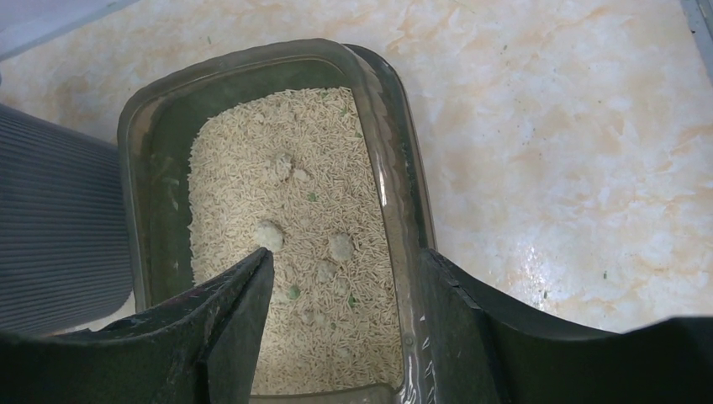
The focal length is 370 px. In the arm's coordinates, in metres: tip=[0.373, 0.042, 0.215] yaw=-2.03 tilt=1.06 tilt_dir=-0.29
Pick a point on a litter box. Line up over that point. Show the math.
Litter box: pixel (281, 67)
Spot straight below the gripper: (392, 259)
Gap right in the image: about -0.081 m
Gap up in the image: about 0.144 m
Image right, in the arm's axes = (cos(yaw), sin(yaw)) = (cos(-2.03), sin(-2.03)) = (-0.443, -0.896)
Image up, in the arm's axes = (-sin(yaw), cos(yaw)) = (0.896, -0.443)
Move = gap right * image right + gap up * image up = -0.081 * (-0.443, -0.896) + 0.144 * (0.896, -0.443) = (0.165, 0.009) m
Target = tip + move = (0.373, 0.042) + (0.165, 0.009) = (0.538, 0.051) m
Distance to move = sqrt(0.165^2 + 0.009^2) = 0.165 m
Lined up already (within 0.02 m)? 0.165 >= 0.02, so no
